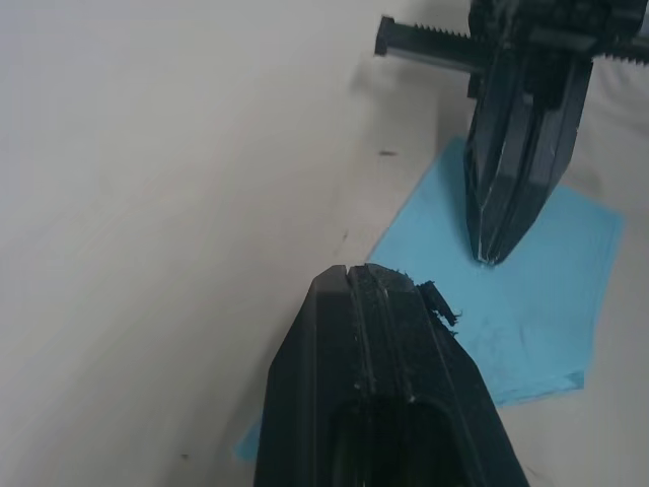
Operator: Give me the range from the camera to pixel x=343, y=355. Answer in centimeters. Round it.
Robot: About 6 cm
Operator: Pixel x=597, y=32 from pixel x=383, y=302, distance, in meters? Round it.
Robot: About 0.12 m
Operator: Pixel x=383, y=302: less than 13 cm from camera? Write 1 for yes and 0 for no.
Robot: 1
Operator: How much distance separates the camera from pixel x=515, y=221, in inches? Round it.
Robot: About 5 in
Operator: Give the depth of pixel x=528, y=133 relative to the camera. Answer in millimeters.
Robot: About 130 mm
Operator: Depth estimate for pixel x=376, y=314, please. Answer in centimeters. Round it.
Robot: About 7 cm
